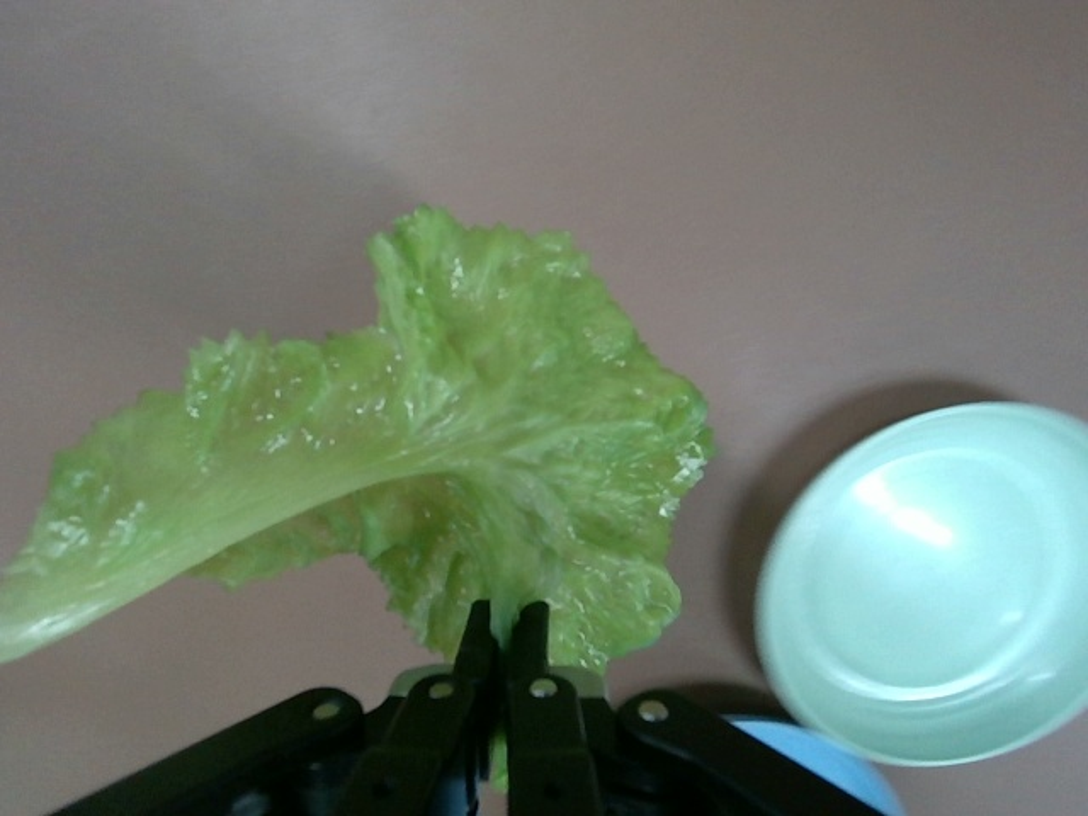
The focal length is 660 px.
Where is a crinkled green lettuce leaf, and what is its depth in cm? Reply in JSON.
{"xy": [493, 442], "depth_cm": 14.7}
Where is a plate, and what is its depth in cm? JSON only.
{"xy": [923, 599], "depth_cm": 34.7}
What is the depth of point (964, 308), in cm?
32.3
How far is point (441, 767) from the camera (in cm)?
9.1
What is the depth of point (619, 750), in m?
0.109
